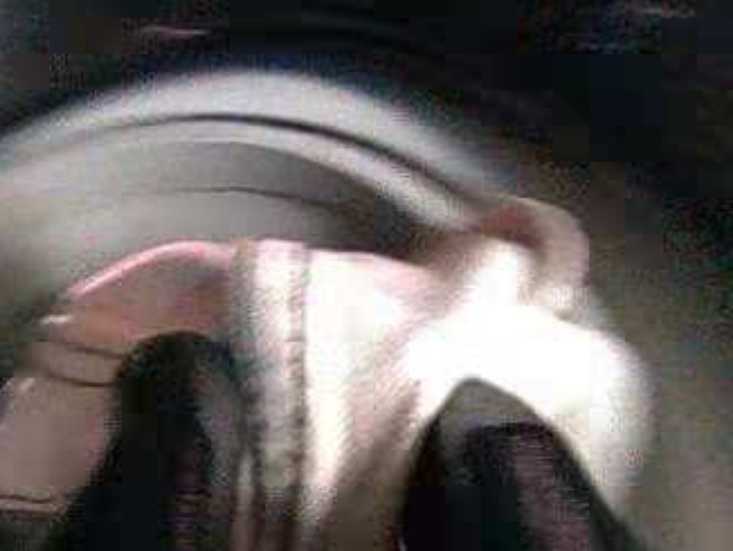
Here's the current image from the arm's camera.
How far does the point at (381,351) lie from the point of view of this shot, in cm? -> Around 9.6 cm.
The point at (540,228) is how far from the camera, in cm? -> Around 11.3 cm.
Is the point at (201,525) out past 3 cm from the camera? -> Yes.
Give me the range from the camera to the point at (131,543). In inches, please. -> Around 2.5 in.
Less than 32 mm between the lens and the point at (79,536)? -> No.
